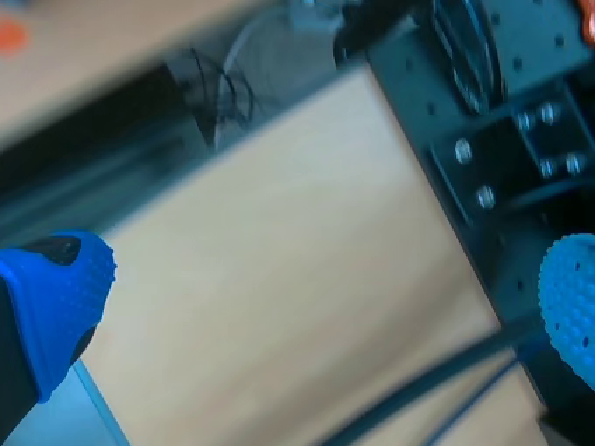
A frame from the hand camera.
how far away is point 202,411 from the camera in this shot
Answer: about 32.8 cm
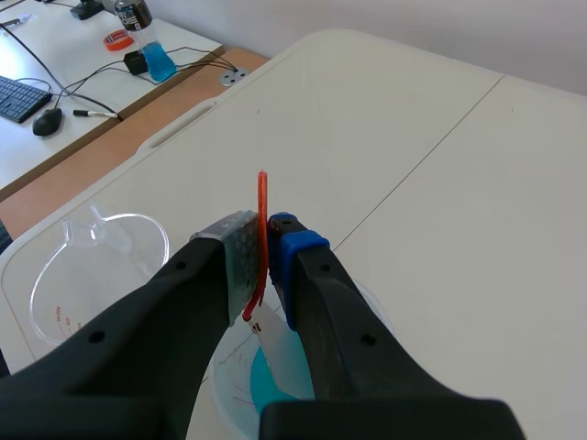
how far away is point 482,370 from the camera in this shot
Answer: about 23.9 cm
